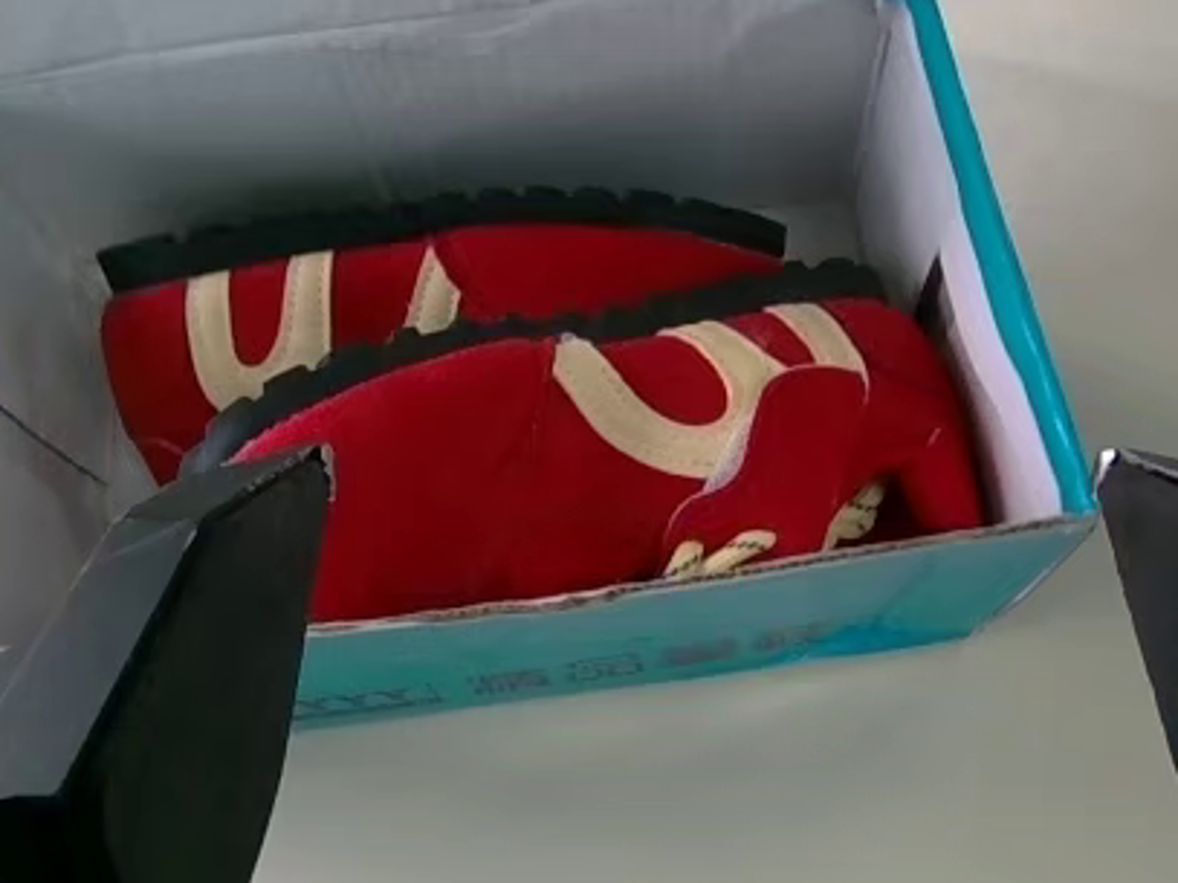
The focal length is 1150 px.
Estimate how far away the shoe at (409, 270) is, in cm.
26.0
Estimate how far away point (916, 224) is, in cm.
24.6
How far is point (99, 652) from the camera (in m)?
0.066
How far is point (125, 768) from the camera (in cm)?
6.3
